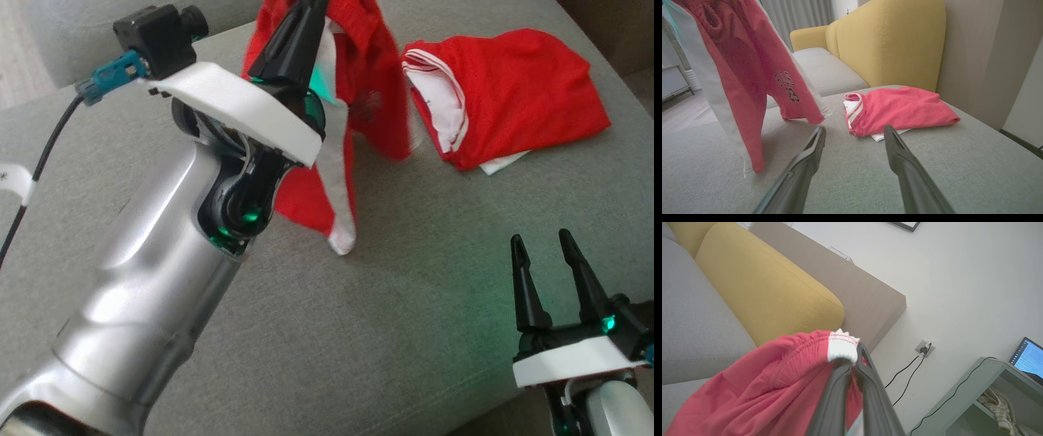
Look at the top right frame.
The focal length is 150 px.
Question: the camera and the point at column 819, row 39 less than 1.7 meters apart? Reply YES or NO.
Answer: NO

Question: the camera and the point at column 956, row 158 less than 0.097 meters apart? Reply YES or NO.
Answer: NO

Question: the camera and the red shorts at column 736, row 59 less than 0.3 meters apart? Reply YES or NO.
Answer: YES

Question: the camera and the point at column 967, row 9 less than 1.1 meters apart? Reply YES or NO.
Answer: YES

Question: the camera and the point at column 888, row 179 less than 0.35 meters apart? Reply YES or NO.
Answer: YES

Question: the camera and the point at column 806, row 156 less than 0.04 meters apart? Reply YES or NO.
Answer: NO

